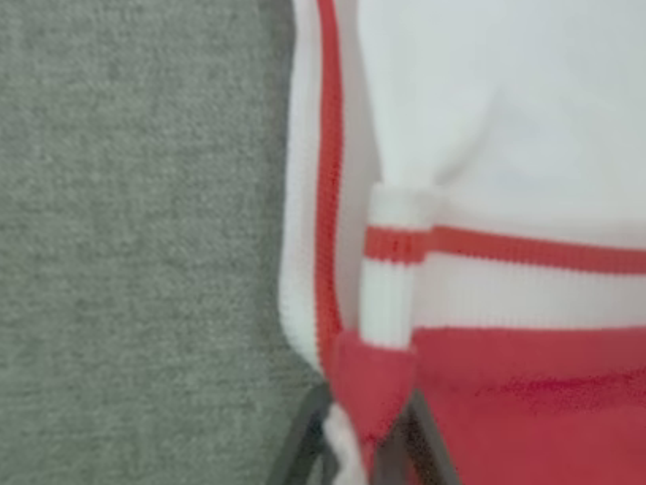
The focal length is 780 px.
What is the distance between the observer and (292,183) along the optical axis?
122 millimetres

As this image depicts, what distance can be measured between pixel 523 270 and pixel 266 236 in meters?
0.04

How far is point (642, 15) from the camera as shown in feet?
0.47

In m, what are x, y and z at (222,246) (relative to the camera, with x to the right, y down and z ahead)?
(-0.015, 0.001, 0.121)

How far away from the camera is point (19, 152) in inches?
4.78

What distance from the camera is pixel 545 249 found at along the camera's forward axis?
11.9 cm

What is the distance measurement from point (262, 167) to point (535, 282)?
1.84 inches

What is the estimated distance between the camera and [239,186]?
12.5 centimetres

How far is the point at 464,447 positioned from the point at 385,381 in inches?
1.01

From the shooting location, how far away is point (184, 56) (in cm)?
13.1

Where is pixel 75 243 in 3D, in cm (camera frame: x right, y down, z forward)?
(-3.7, 0.0, 11.8)

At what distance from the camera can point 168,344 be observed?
11.5cm

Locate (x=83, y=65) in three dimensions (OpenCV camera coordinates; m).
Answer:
(-0.037, -0.027, 0.128)

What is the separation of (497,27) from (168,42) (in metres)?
0.05

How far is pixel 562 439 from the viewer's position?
4.56 inches

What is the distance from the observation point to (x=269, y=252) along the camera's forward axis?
12.2 centimetres
